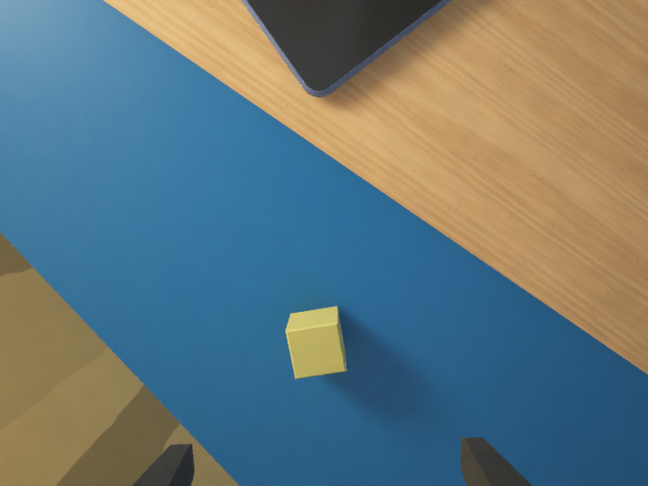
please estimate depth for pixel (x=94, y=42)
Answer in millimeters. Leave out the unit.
218

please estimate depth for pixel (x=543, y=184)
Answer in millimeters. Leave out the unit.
224

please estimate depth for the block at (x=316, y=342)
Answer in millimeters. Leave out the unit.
214

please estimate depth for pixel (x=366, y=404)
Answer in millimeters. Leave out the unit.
250

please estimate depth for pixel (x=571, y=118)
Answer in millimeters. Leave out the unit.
218

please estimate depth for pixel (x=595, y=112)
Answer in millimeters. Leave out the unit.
218

